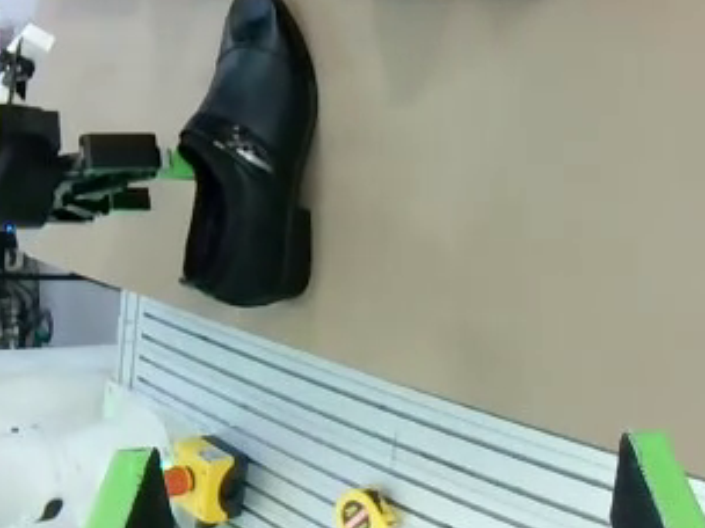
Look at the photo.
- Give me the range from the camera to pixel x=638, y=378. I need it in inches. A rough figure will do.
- 19 inches
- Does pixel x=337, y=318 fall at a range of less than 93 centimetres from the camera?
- yes
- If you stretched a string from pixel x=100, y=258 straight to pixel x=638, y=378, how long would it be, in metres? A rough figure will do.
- 0.64 metres
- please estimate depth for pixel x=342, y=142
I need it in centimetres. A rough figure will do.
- 66 centimetres
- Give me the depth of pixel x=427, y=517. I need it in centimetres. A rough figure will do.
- 78 centimetres
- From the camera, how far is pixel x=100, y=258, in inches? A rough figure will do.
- 37 inches
